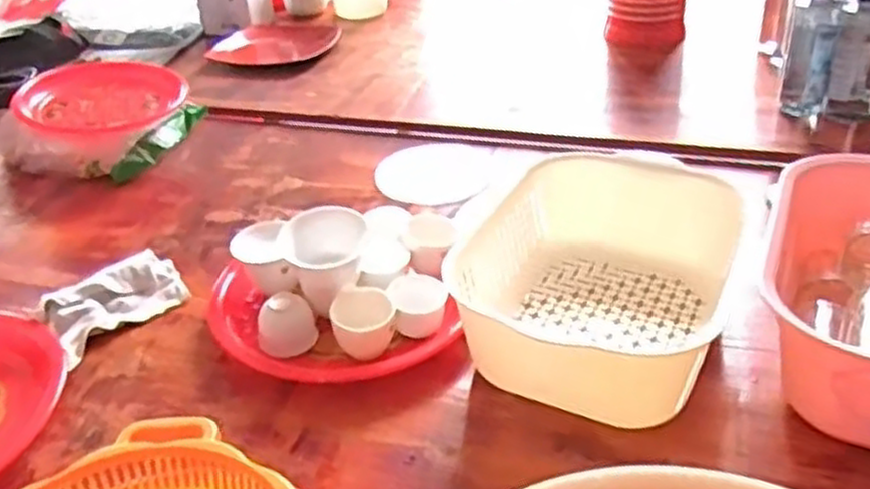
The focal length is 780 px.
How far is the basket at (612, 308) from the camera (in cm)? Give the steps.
Edge pixels: (443, 263), (741, 263)
True size ≈ 27.5 cm
Size in pixels = 741 − 443 = 298 px
Depth = focal length × true size ÷ size in pixels = 780 × 27.5 ÷ 298 = 72.0 cm
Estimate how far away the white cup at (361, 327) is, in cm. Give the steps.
Edge pixels: (361, 285), (362, 361)
True size ≈ 6.8 cm
Size in pixels = √((362 − 361)² + (361 − 285)²) = 76 px
Depth = focal length × true size ÷ size in pixels = 780 × 6.8 ÷ 76 = 69.8 cm
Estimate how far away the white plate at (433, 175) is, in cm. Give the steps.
Edge pixels: (373, 173), (492, 173)
True size ≈ 15.2 cm
Size in pixels = 492 − 373 = 119 px
Depth = focal length × true size ÷ size in pixels = 780 × 15.2 ÷ 119 = 99.6 cm
